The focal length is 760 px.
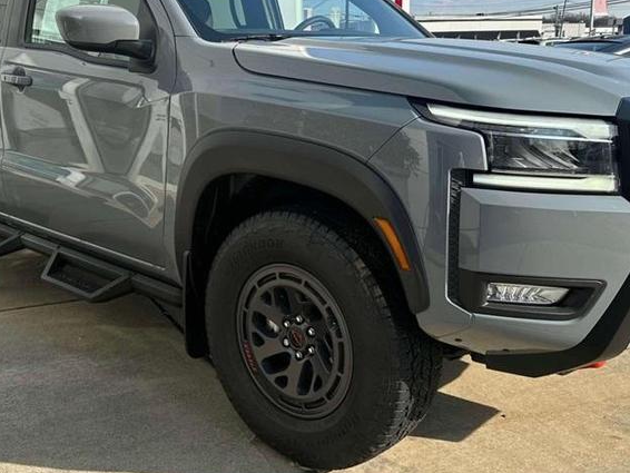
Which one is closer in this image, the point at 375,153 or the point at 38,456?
the point at 375,153

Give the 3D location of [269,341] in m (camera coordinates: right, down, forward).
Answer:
(-0.16, 0.37, 2.68)

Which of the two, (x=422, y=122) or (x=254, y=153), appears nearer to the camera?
(x=422, y=122)

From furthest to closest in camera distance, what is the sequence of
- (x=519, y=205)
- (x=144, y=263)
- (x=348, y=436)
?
1. (x=144, y=263)
2. (x=348, y=436)
3. (x=519, y=205)

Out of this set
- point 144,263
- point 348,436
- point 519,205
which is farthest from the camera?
point 144,263

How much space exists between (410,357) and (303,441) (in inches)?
21.5

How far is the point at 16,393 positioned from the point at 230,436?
1.01 m

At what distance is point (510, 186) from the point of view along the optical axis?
2.10 meters

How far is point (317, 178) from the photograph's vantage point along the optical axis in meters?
2.37

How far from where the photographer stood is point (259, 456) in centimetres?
280

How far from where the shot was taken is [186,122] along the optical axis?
2773 millimetres

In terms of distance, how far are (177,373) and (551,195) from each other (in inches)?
79.1

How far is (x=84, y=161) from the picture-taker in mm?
3229

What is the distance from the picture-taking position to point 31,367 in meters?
3.50

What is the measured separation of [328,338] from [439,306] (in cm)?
48

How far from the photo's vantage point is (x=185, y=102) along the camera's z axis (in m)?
2.78

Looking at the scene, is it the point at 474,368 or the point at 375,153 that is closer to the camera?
the point at 375,153

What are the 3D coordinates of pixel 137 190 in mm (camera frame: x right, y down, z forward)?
(-710, -183, 3031)

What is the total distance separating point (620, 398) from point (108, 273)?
2279 millimetres

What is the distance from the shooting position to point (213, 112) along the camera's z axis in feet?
8.81

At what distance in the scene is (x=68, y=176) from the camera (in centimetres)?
333

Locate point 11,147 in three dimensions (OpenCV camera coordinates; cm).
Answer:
(-147, -43, 364)

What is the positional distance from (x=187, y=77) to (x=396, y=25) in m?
1.41
